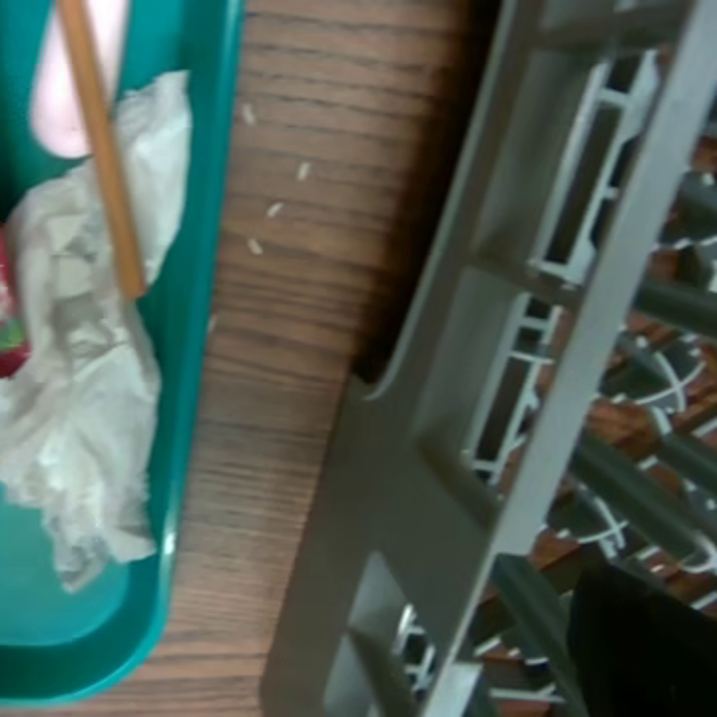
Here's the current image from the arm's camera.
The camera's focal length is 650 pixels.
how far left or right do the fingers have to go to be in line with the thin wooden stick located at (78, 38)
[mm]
left: 49
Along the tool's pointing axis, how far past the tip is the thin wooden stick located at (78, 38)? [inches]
4.6
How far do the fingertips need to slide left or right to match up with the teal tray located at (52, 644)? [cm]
left: 8.1
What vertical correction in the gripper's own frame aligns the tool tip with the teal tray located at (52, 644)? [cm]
down: 13.5
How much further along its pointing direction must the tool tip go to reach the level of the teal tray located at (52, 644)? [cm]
10.3
